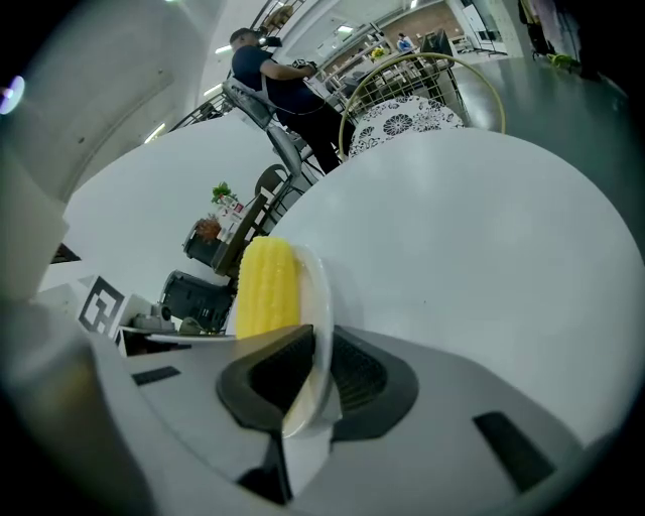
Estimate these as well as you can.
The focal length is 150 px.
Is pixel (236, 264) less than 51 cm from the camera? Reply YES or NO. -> NO
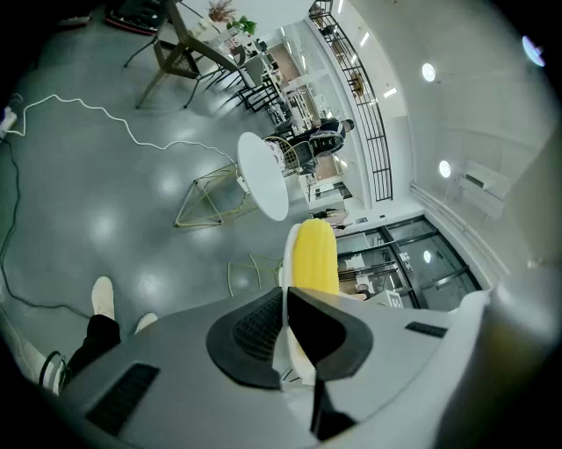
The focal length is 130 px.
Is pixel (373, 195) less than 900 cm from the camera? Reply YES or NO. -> YES
